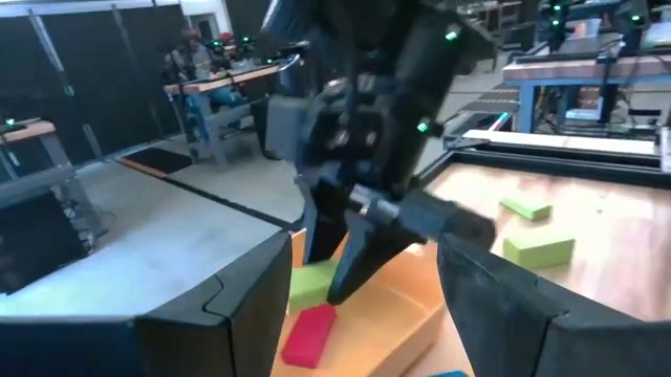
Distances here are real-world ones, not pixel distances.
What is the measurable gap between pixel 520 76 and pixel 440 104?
1.409 m

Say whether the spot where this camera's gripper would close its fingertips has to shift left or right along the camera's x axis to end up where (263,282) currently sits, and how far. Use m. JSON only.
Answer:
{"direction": "left", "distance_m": 0.027}

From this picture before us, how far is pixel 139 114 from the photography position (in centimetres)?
399.7

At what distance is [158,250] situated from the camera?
7.385ft

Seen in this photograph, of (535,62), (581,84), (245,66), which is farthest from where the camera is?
(245,66)

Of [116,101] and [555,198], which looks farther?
[116,101]

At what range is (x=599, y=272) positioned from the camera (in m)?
0.333

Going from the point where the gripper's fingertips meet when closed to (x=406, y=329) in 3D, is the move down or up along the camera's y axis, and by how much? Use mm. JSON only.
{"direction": "down", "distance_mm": 104}

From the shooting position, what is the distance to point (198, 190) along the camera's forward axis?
3.099 m

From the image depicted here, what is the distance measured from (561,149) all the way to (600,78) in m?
0.932

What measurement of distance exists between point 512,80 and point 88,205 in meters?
2.886

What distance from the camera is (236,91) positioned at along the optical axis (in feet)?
11.726

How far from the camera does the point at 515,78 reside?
139.9 centimetres

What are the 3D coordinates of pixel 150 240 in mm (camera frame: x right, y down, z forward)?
(-1322, 345, 2387)

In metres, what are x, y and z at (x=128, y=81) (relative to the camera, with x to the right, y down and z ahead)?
(-2.384, -1.260, 3.839)

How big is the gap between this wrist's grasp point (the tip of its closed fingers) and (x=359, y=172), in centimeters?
11.4

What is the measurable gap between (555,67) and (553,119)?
1.137m

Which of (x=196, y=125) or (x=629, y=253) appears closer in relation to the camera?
(x=629, y=253)

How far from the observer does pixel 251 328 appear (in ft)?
0.225

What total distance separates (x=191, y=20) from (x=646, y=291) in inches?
178.76

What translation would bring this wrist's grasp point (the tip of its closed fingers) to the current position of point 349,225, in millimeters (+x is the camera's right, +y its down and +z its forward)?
(-2, 4, 117)

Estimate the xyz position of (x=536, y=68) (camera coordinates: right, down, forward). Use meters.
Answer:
(0.787, -0.488, 1.334)

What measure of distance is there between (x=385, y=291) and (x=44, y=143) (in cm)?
294.2

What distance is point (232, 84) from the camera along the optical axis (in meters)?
3.268

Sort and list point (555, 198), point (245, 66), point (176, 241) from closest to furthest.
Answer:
1. point (555, 198)
2. point (176, 241)
3. point (245, 66)

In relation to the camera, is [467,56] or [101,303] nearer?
[467,56]

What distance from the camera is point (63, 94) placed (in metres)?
3.474
